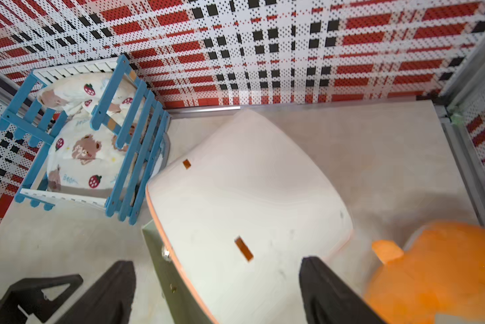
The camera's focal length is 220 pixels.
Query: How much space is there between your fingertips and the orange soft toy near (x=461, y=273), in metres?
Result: 0.366 metres away.
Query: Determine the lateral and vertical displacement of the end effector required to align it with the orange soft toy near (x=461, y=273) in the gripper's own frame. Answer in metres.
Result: Move 0.303 metres right and 0.164 metres down.
